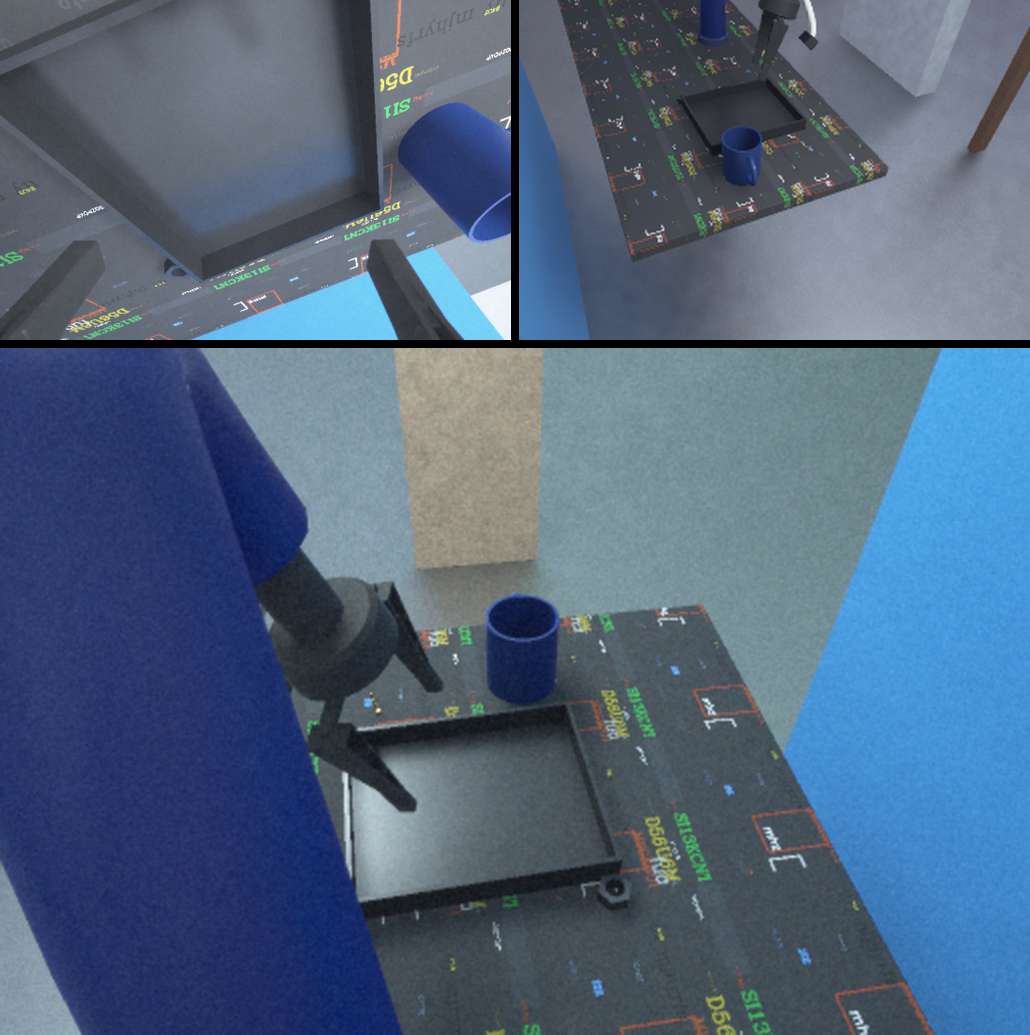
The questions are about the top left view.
**Question:** What horizontal-and-vertical displacement aligns the gripper with the tray?
**Answer:** 21 mm to the left, then 39 mm up.

**Question:** L/R offset to the mug from the tips?
**Answer:** 159 mm to the right.

**Question:** Tool tip moves 48 mm along its heading. Still short of the tray afterwards? Write 1 for yes and 0 for no.
**Answer:** 1

**Question:** Along the approach vector, what's the offset from the TCP to the mug?
**Answer:** 83 mm.

